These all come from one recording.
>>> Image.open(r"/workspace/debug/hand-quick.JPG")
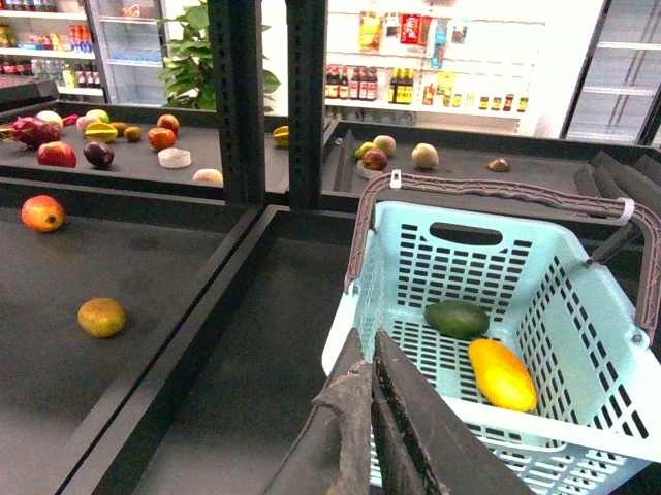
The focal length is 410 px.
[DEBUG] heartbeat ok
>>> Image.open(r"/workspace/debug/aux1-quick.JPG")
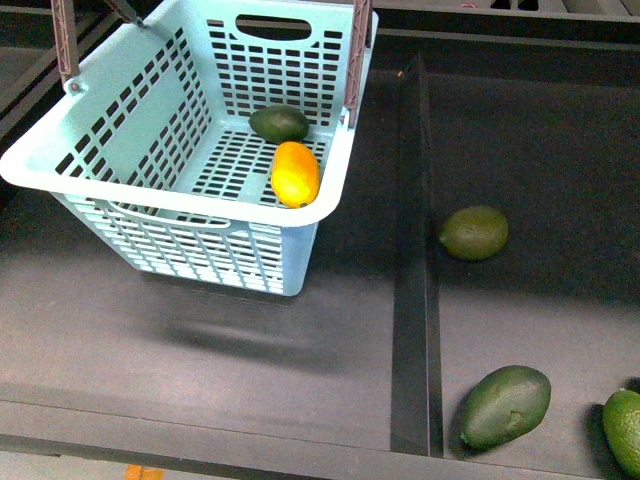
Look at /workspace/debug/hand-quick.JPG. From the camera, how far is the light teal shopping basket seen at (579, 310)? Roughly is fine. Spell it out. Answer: nineteen inches
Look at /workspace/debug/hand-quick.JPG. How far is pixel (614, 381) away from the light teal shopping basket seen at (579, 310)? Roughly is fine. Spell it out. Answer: four inches
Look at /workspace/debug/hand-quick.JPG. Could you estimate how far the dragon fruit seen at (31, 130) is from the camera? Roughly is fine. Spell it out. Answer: fifty-three inches
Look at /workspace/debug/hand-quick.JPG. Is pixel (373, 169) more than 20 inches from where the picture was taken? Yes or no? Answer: yes
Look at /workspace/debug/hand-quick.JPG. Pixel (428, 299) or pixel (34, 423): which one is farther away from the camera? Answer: pixel (428, 299)
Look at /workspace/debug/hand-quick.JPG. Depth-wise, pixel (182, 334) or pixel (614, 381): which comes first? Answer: pixel (614, 381)
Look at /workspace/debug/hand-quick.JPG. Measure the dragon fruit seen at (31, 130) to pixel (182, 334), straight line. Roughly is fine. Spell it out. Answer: forty-eight inches
